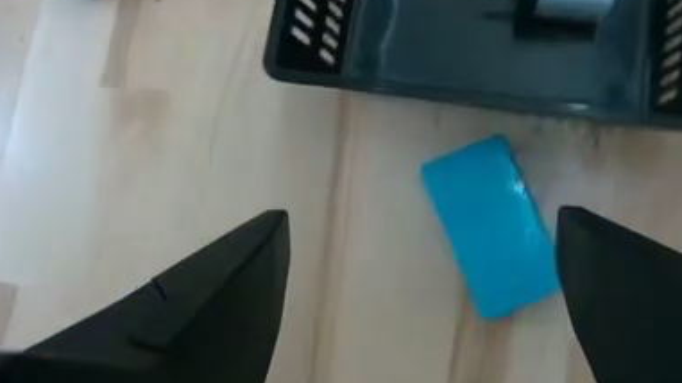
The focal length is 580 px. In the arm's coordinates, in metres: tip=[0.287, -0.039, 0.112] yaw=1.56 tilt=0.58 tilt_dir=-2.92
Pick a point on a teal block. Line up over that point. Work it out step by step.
Teal block: pixel (491, 226)
Going straight down, the gripper lands at: (445, 242)
Error right in the image ~ 0.017 m
Error up in the image ~ 0.006 m
Image right, in the arm's axes = (cos(yaw), sin(yaw)) = (cos(1.56), sin(1.56)) = (0.011, 1.000)
Image up, in the arm's axes = (-sin(yaw), cos(yaw)) = (-1.000, 0.011)
Move = error right * image right + error up * image up = 0.017 * (0.011, 1.000) + 0.006 * (-1.000, 0.011) = (-0.006, 0.017) m
Target = tip + move = (0.287, -0.039) + (-0.006, 0.017) = (0.281, -0.022) m
Length of the move = sqrt((-0.006)**2 + 0.017**2) = 0.018 m
Lined up before moving (within 0.02 m)? 0.018 < 0.02, so yes
